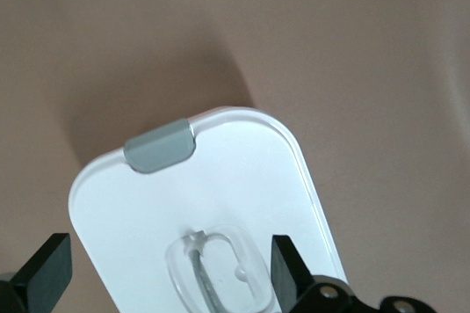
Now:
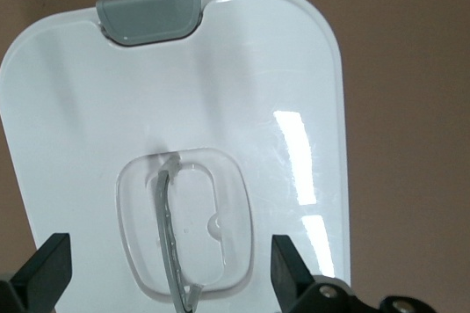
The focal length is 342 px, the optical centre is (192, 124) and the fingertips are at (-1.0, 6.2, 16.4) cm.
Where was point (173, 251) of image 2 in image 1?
[212, 295]
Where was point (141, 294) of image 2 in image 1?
out of view
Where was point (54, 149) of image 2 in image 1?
[117, 247]
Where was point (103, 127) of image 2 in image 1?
[147, 225]
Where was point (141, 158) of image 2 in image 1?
[178, 240]
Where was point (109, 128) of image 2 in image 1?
[151, 226]
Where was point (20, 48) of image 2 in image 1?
[80, 189]
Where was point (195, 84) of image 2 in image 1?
[201, 186]
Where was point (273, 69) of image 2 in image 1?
[252, 165]
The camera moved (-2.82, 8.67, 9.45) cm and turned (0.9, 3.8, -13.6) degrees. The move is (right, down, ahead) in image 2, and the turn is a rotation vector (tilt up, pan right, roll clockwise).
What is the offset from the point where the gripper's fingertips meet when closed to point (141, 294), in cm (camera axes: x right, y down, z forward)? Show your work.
In image 1: out of view, so can't triangulate
Depth: about 26.9 cm
Right of the camera: about -4.0 cm
Down from the camera: about 13.6 cm
Offset = (right, down, depth) - fingertips = (-4.0, 13.6, 26.9) - (-1.0, 6.2, 16.4) = (-3.0, 7.4, 10.5) cm
Between the fingers? no
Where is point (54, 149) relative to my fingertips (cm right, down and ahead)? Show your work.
In image 1: (117, 247)
Lens distortion: small
Corrected for the turn = (117, 247) rotated by (-0.9, -3.8, 13.6) degrees = (64, 231)
Parallax in y = 231 - 149 = 82 px
Pixels from centre = 231 - 124 = 107 px
Depth = (focal length * move down - pixels from centre * move ahead) / parallax = (342 * 8.67 - 107 * 9.45) / 82 = (2965.14 - 1011.15) / 82 = 1953.99 / 82 = 23.8 cm
Right of the camera = (x - centre x) * depth / focal length = (54 - 192) * 23.8 / 342 = -9.6 cm
Down from the camera = (y - centre y) * depth / focal length = (149 - 124) * 23.8 / 342 = 1.7 cm
Offset = (right, down, depth) - fingertips = (-9.6, 1.7, 23.8) - (-1.0, 6.2, 16.4) = (-8.6, -4.5, 7.4) cm
Between the fingers? no
